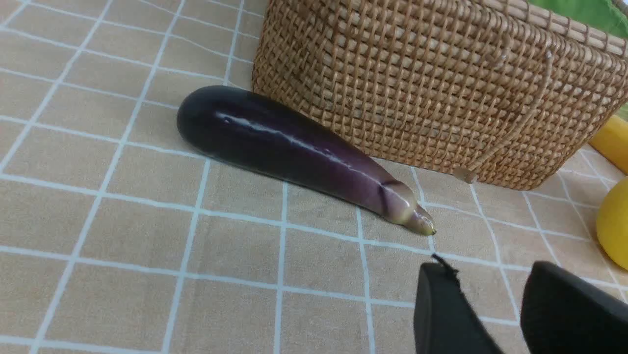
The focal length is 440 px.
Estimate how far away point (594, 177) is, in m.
0.42
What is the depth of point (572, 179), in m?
0.41
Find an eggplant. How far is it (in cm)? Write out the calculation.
Location: (294, 152)
Opposite edges: (180, 106), (412, 191)
Size in pixels = √((412 - 180)² + (191 - 106)²) = 247 px
True size ≈ 14.7 cm
Depth = focal length · true size / size in pixels = 440 · 14.7 / 247 = 26.2 cm
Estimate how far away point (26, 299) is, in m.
0.18
